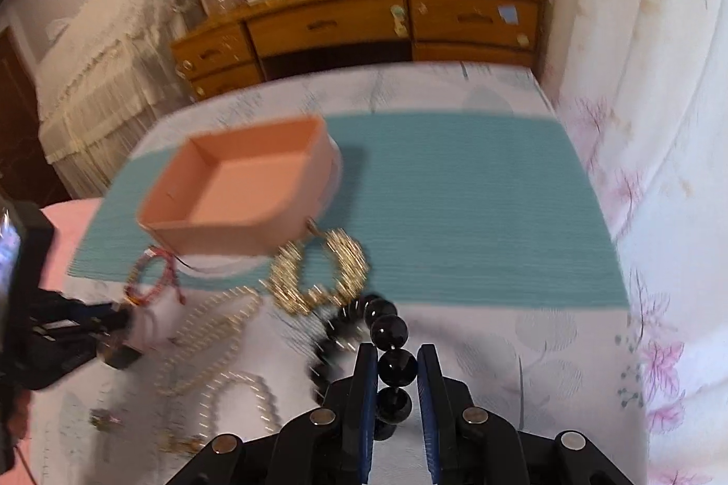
1. If a marble started at the cloth at (x=537, y=362) and rolled straight toward the left edge of the photo, would it cross the photo's centre line?
Yes
2. If each had a box made to fit it snugly and you swapped their boxes, which would not fit in its new box, the black beads at (x=382, y=331) or the box at (x=246, y=189)?
The box
3. Hit the box at (x=246, y=189) from its left side, as seen in the image: would it move toward the picture's middle?
Yes
4. If both were moved onto an empty tray, which would take up more of its surface, the box at (x=246, y=189) or the black beads at (x=382, y=331)?
The box
